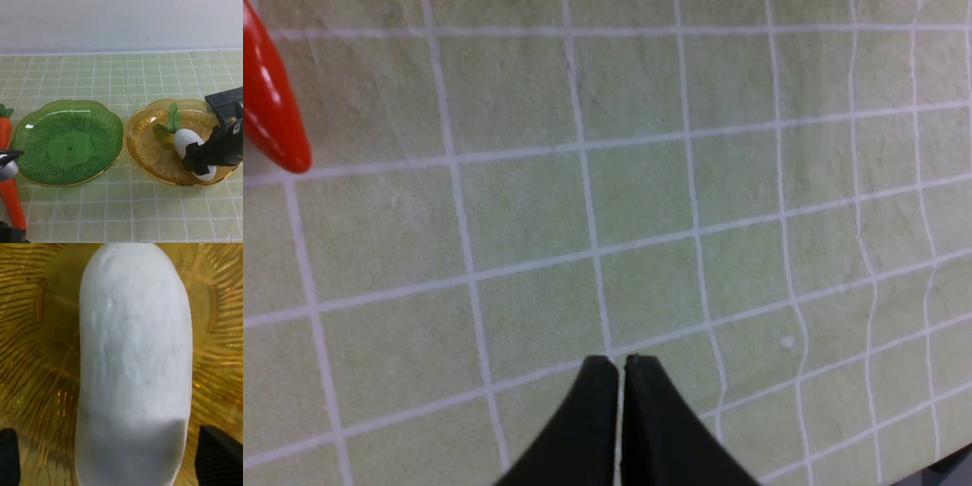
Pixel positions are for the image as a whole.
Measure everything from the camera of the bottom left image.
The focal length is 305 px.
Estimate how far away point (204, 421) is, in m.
0.165
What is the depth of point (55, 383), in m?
0.174
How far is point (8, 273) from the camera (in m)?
0.183
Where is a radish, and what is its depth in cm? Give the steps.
Location: (133, 357)
Edge pixels: (81, 363), (192, 366)
Apparent size = sqrt((192 - 81)^2 + (366 - 363)^2) = 111 px
True size ≈ 4.8 cm
Depth = focal length * true size / apparent size = 305 * 4.8 / 111 = 13.2 cm
